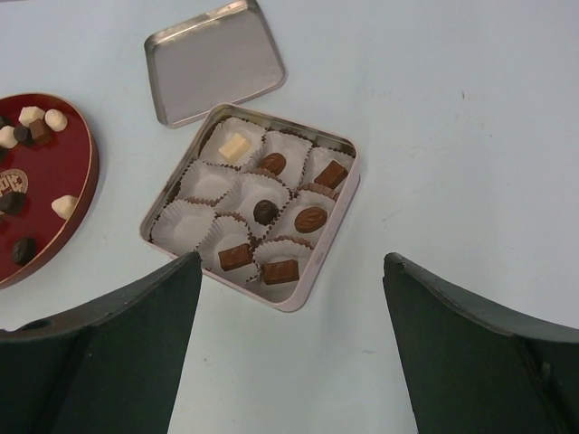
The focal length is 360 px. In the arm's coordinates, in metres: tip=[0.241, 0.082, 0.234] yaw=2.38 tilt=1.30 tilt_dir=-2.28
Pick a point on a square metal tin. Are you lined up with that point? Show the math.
Square metal tin: at (215, 58)
Going straight down, the gripper lands at: (336, 323)
Error right in the picture ≈ -0.154 m
Error up in the picture ≈ 0.371 m
Picture right, in the arm's axes = (cos(yaw), sin(yaw)) = (cos(2.38), sin(2.38)) = (-0.724, 0.690)
Picture up, in the arm's axes = (-sin(yaw), cos(yaw)) = (-0.690, -0.724)
Move = error right × picture right + error up × picture up = -0.154 × (-0.724, 0.690) + 0.371 × (-0.690, -0.724) = (-0.144, -0.375) m
New position = tip + move = (0.241, 0.082) + (-0.144, -0.375) = (0.097, -0.293) m
Length of the move = √((-0.144)² + (-0.375)²) = 0.402 m
Lined up (within 0.02 m)? 0.402 ≥ 0.02, so no
